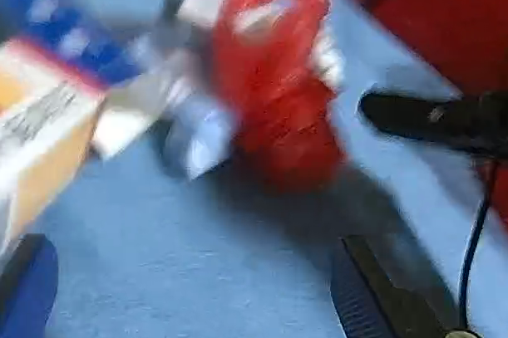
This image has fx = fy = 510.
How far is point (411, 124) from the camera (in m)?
0.218
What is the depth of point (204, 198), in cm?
25.0
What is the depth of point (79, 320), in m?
0.176
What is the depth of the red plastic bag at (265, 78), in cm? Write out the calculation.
True size ≈ 5.0 cm
Opposite edges: (216, 84), (315, 74)
Size in the image = √((315 − 216)² + (84 − 74)²) = 100 px
Depth = focal length × true size / size in the image = 510 × 5.0 / 100 = 25.5 cm
